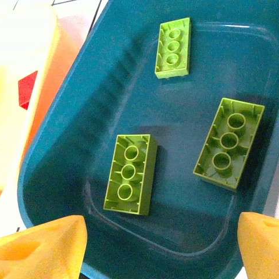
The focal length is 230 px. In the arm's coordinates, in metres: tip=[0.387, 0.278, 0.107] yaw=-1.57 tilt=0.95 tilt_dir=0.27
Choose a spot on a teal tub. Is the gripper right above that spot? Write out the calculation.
Teal tub: at (57, 146)
Going straight down, the gripper lands at: (202, 236)
Gap right in the picture ~ -0.103 m
Gap up in the picture ~ 0.070 m
Picture right, in the arm's axes = (cos(yaw), sin(yaw)) = (cos(-1.57), sin(-1.57)) = (0.001, -1.000)
Picture up, in the arm's axes = (-sin(yaw), cos(yaw)) = (1.000, 0.001)
Move = gap right * picture right + gap up * picture up = -0.103 * (0.001, -1.000) + 0.070 * (1.000, 0.001) = (0.070, 0.103) m
Goal = tip + move = (0.387, 0.278) + (0.070, 0.103) = (0.457, 0.381) m
Distance to move = sqrt(0.070**2 + 0.103**2) = 0.125 m
Lined up (within 0.02 m)? 0.125 >= 0.02, so no
